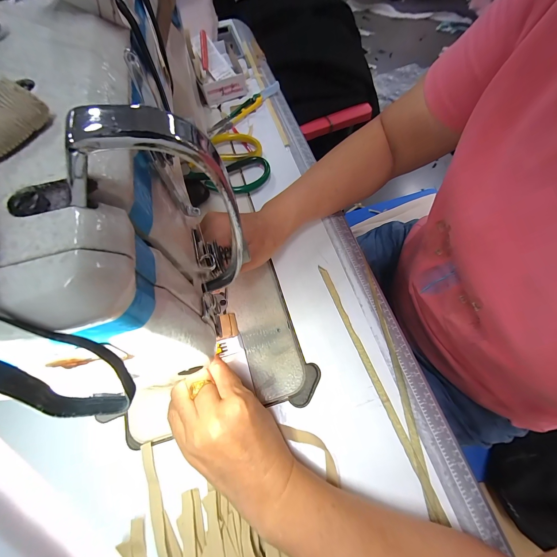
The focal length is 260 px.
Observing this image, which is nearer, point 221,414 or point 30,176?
point 30,176

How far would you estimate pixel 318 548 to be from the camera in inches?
6.77

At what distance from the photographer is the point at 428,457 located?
228 mm

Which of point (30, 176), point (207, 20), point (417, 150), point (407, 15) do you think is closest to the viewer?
point (30, 176)

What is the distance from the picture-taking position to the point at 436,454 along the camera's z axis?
0.228 meters

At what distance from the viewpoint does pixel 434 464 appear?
8.85 inches

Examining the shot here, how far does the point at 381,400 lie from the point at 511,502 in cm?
38.8

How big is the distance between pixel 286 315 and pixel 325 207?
132 mm

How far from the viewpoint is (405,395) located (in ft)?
0.812

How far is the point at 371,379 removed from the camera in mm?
254

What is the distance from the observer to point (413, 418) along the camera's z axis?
24.0cm

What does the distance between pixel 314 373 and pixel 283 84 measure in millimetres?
871

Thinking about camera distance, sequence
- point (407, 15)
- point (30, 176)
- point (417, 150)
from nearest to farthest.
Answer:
point (30, 176) → point (417, 150) → point (407, 15)

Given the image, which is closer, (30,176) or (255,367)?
(30,176)

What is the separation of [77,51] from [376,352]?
289 millimetres

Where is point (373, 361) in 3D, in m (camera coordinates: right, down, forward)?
(0.096, 0.084, 0.261)

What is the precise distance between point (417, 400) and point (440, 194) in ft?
0.690

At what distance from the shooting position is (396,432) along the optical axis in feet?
0.778

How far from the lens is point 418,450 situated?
23.1cm

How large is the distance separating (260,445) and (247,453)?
0.011m

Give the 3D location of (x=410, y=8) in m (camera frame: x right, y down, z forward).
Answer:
(0.936, -1.923, 1.837)

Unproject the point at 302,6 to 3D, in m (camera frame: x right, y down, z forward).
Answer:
(0.074, -0.833, 0.791)
